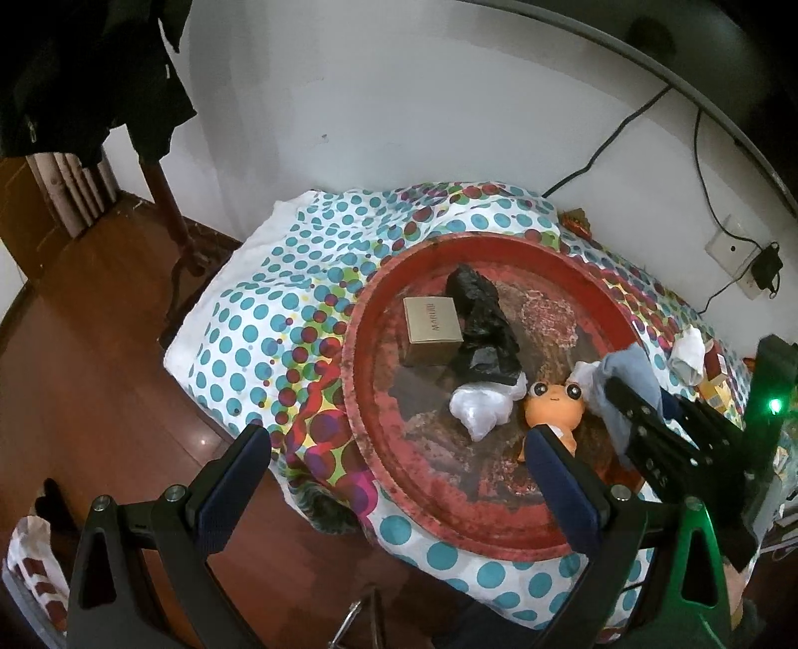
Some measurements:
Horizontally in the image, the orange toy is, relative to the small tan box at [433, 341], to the right.
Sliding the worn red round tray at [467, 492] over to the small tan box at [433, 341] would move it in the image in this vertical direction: up.
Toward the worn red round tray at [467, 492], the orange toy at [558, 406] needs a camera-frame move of 2.9 inches to the left, 2.7 inches down and 0.0 inches forward.
